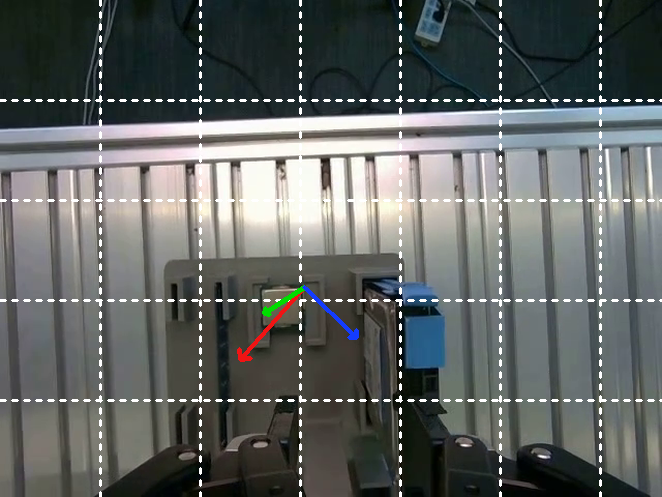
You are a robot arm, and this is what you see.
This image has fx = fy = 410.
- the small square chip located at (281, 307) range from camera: 34.1 cm
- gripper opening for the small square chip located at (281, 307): 3.3 cm
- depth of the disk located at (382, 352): 24.8 cm
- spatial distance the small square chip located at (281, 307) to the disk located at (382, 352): 11.8 cm
